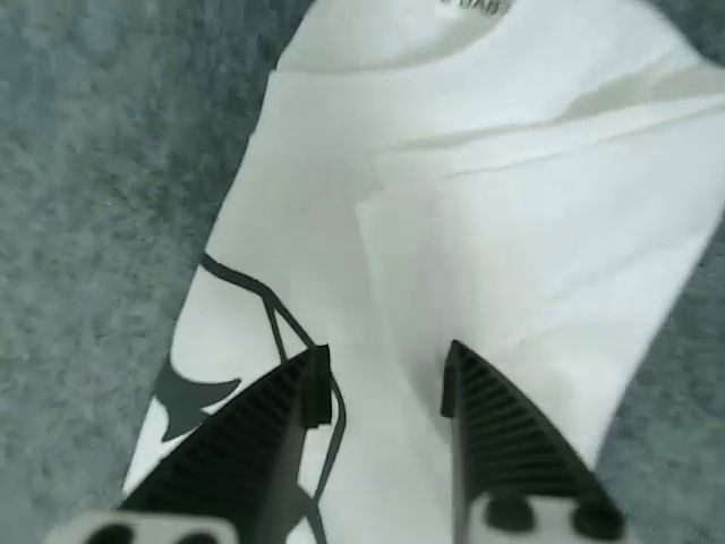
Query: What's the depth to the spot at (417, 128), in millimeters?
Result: 149 mm
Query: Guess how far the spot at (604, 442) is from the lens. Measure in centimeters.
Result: 16.2 cm
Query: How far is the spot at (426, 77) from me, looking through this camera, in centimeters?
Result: 15.1 cm
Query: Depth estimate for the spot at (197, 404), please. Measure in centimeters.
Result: 17.8 cm
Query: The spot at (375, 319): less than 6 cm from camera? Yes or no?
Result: no
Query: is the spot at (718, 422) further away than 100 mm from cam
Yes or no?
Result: yes
